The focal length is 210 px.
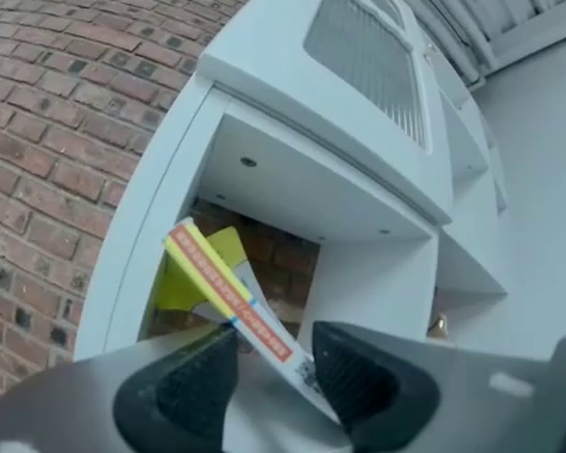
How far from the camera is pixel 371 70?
0.204 metres

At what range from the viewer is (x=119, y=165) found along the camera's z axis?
329 millimetres

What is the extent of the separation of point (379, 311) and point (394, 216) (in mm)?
133

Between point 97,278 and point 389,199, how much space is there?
0.226 meters

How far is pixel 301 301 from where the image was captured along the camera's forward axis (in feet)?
1.572

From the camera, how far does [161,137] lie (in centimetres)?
10.2

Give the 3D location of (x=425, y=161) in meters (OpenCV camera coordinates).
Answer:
(0.155, -0.069, 0.201)

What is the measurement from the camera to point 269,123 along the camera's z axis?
13.6 centimetres

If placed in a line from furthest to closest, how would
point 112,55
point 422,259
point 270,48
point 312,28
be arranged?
point 112,55
point 422,259
point 312,28
point 270,48

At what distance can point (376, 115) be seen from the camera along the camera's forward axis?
0.168 metres

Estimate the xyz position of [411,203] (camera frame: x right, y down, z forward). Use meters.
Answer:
(0.135, -0.023, 0.203)

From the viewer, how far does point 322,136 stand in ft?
0.498

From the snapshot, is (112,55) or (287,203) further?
(112,55)

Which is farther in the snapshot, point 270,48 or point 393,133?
point 393,133

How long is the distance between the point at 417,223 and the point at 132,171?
1.524 feet

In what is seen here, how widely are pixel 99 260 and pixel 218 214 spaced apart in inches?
13.07

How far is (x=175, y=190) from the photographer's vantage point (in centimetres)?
10.5

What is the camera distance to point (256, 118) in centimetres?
13.2

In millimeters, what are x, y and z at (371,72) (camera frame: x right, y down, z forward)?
(105, -178, 203)

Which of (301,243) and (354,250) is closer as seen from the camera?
(354,250)

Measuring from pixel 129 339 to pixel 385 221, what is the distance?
0.805 feet

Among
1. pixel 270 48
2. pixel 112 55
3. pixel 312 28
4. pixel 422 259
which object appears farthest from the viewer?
pixel 112 55

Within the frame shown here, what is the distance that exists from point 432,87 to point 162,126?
1.291 ft
